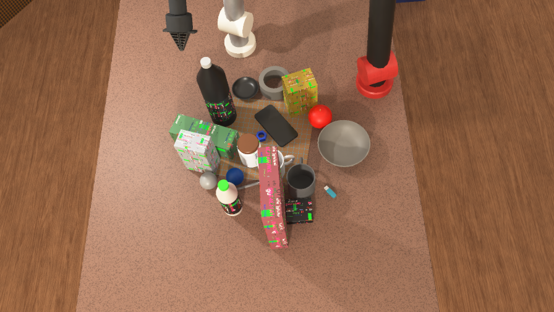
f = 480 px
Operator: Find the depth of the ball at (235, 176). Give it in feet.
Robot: 4.9 feet
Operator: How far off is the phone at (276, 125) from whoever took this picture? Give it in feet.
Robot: 5.3 feet
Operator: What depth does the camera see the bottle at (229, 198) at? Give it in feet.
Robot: 4.5 feet
